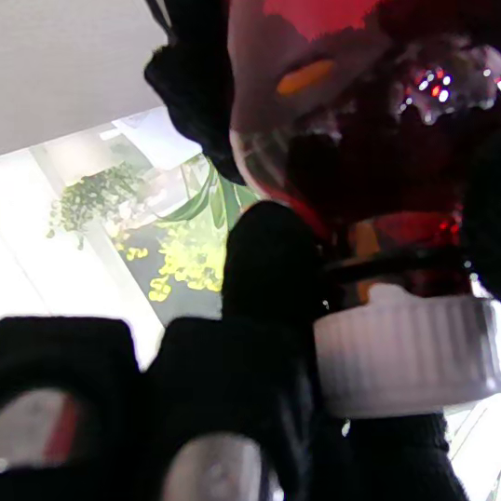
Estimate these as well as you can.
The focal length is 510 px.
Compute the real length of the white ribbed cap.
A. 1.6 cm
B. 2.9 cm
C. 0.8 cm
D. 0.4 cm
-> B
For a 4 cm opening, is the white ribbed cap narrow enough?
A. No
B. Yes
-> B
